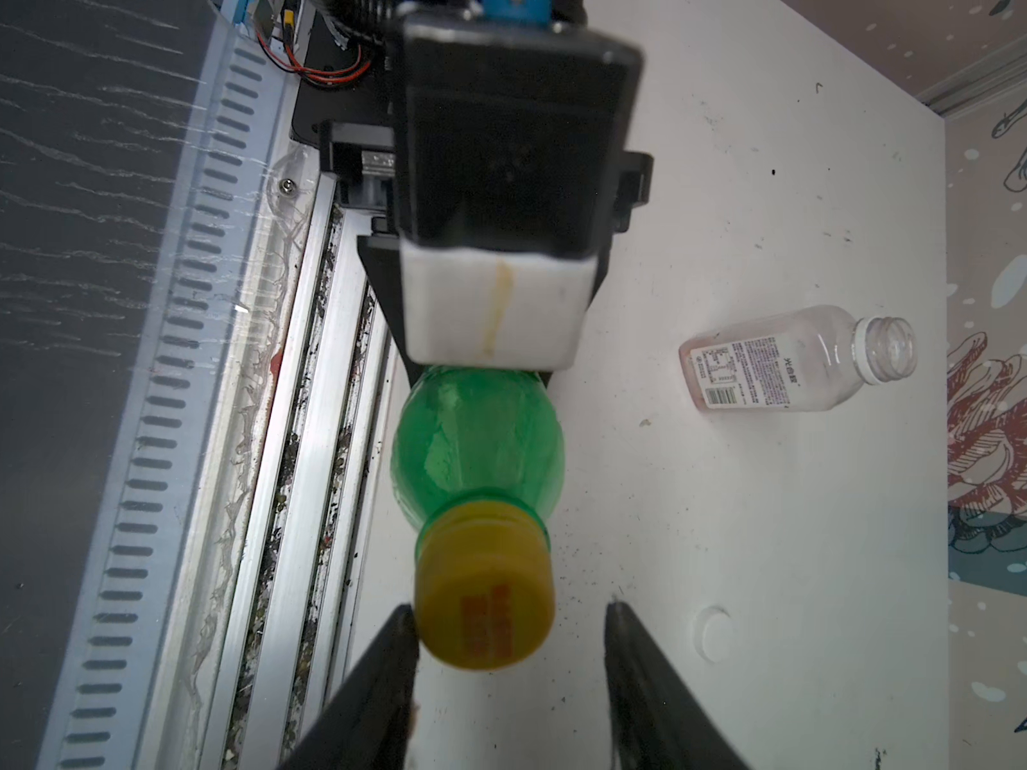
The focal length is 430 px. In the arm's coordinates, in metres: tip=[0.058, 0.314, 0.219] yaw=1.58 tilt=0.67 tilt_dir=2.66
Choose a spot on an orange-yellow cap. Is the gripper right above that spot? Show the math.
Orange-yellow cap: at (484, 599)
Where the gripper would land: (515, 626)
Gap right in the image ~ -0.009 m
Gap up in the image ~ 0.008 m
Image right, in the arm's axes = (cos(yaw), sin(yaw)) = (cos(1.58), sin(1.58)) = (-0.009, 1.000)
Image up, in the arm's axes = (-sin(yaw), cos(yaw)) = (-1.000, -0.009)
Move = gap right * image right + gap up * image up = -0.009 * (-0.009, 1.000) + 0.008 * (-1.000, -0.009) = (-0.008, -0.009) m
Goal = tip + move = (0.058, 0.314) + (-0.008, -0.009) = (0.050, 0.305) m
Length of the move = sqrt((-0.008)**2 + (-0.009)**2) = 0.012 m
Lined up (within 0.02 m)? 0.012 < 0.02, so yes
